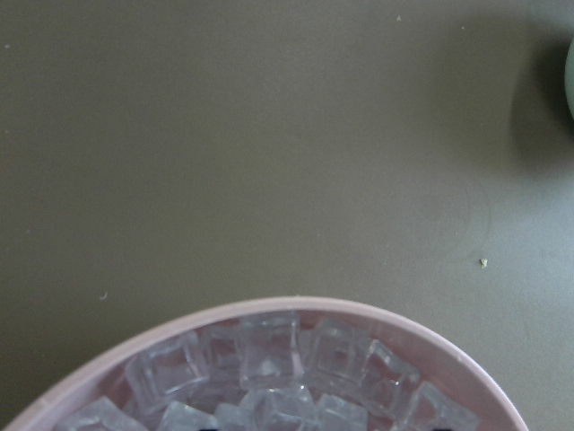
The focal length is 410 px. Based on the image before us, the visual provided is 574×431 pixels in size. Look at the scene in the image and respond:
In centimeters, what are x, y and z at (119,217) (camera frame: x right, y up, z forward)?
(-8.1, -0.2, 20.0)

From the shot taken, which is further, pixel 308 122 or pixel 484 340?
pixel 484 340

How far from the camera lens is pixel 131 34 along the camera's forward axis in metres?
0.206

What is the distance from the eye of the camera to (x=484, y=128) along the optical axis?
10.41 inches

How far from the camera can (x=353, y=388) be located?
17.1cm

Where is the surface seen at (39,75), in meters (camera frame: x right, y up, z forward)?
(-0.116, 0.065, 0.193)

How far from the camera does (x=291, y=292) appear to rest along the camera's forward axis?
0.222m

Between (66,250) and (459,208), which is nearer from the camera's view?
(66,250)

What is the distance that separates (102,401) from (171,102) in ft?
0.457

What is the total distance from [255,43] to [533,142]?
0.193 m

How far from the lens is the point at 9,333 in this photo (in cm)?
18.4

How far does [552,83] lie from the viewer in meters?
0.282

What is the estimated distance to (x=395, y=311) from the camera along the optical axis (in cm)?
23.9

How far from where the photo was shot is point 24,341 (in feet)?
0.609

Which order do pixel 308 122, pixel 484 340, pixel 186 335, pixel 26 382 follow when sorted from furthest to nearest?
pixel 484 340 → pixel 308 122 → pixel 26 382 → pixel 186 335

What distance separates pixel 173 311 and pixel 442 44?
0.224 meters

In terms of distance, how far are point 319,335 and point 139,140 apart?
0.127 m

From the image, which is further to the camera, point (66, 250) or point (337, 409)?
point (66, 250)

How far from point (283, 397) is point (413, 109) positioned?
17.8cm

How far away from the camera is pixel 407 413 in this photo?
0.549 ft

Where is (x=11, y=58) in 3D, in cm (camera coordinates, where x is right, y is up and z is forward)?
(-12.8, 7.2, 19.0)

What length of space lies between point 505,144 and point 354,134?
10.7 centimetres

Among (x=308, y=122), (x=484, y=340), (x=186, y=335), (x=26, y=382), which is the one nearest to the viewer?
(x=186, y=335)
